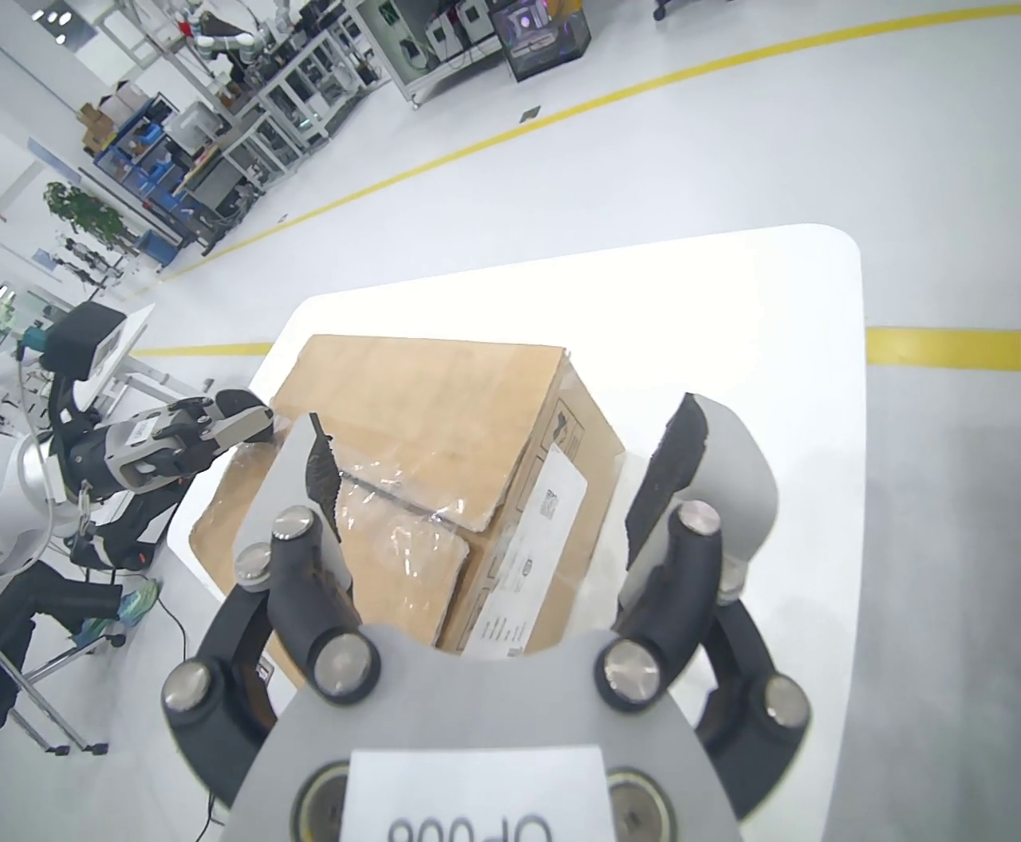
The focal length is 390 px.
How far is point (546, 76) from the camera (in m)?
2.27
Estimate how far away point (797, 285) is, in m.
0.34
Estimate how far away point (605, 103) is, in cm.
180.6
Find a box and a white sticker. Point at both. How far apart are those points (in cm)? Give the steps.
Box: at (490, 442), depth ≈ 22.0 cm
White sticker: at (515, 793), depth ≈ 4.4 cm
Offset across the image ≈ 2.8 cm
Depth offset = 22.0 - 4.4 = 17.6 cm
Total distance = sqrt(offset across the image^2 + depth offset^2) = sqrt(2.8^2 + 17.6^2) = 17.8 cm
